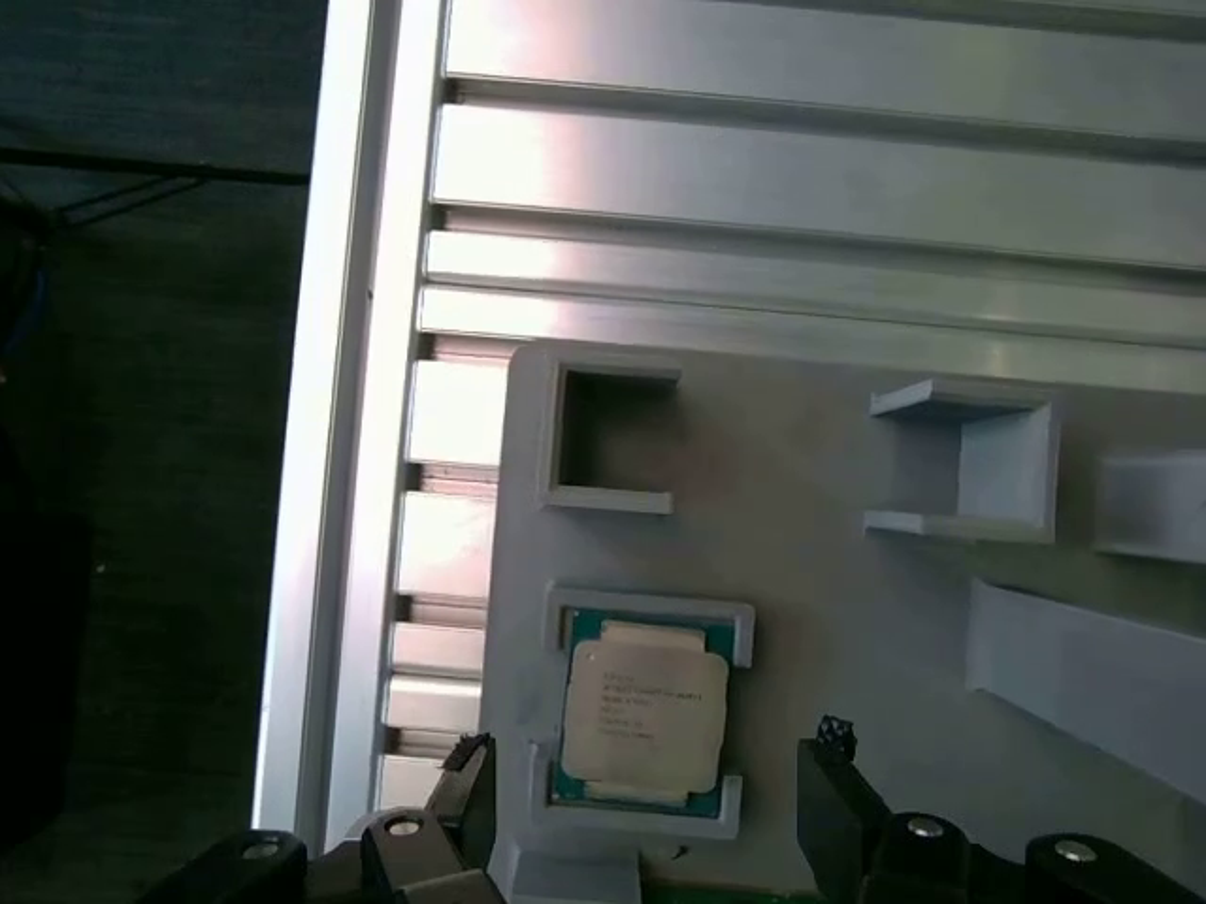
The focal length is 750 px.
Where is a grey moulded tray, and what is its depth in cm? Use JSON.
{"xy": [977, 443], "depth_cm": 20.9}
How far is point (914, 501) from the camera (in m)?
0.22
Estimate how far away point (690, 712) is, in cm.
20.2
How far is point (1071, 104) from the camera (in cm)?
22.8
